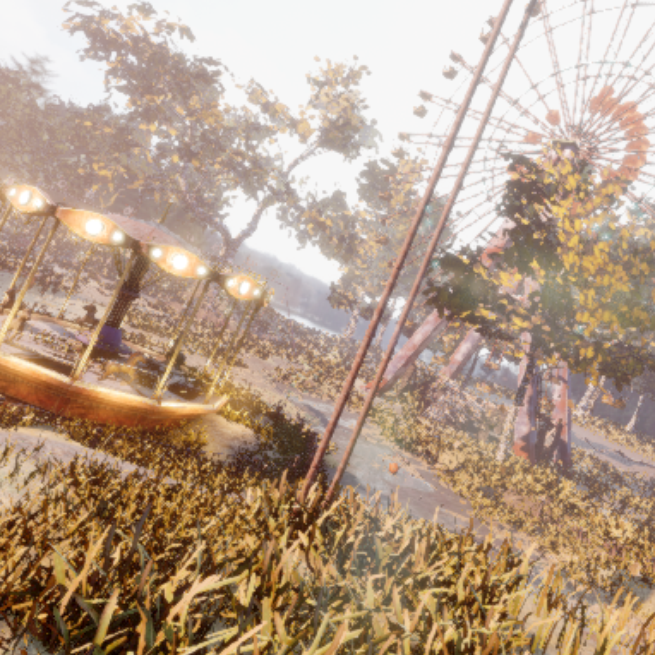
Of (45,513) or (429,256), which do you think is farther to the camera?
(429,256)

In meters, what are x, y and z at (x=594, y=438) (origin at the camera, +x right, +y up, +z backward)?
(37.26, -15.23, -73.96)

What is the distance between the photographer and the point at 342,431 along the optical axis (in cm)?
3031

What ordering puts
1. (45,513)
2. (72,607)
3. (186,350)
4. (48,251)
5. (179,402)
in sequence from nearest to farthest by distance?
1. (72,607)
2. (45,513)
3. (179,402)
4. (186,350)
5. (48,251)

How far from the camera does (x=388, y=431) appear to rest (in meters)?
33.5

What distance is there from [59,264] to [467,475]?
41.8m

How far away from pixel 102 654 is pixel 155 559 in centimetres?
216

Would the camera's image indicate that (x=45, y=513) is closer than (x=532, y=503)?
Yes

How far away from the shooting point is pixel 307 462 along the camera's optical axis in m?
18.2

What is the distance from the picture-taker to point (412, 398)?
4911cm

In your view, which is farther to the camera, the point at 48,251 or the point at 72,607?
the point at 48,251

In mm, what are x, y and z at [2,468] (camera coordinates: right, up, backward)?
(-4668, -2005, -8950)

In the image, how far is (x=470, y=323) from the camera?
106 feet

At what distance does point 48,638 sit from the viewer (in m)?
5.74

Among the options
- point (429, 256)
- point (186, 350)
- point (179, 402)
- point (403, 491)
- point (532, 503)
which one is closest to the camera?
point (429, 256)

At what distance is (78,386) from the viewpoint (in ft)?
44.8

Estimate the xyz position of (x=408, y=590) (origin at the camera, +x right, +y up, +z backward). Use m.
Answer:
(1.23, -3.75, -8.22)

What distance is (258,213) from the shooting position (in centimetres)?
6970

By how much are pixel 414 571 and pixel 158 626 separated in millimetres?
4749

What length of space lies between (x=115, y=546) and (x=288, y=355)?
39284 mm

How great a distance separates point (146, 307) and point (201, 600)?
40592 mm

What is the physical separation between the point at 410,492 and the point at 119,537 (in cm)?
1714

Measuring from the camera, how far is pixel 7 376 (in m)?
14.0
